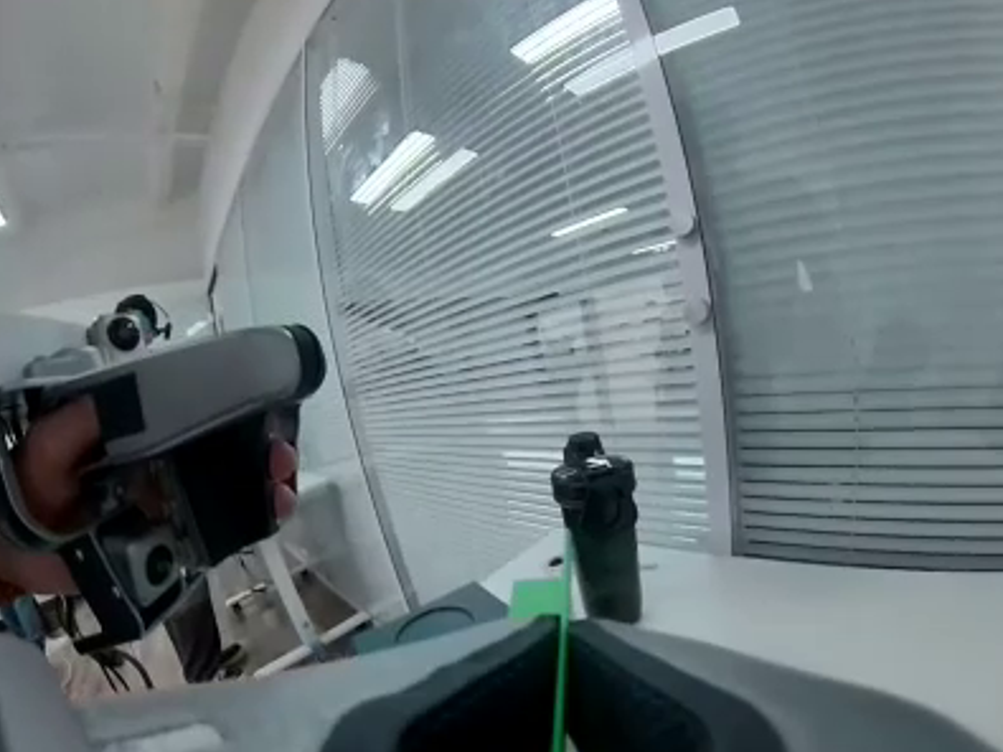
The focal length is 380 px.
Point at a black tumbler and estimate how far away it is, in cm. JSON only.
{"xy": [595, 481], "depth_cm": 36.9}
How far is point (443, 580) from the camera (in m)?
1.145
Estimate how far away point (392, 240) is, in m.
0.835
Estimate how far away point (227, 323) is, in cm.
240.9
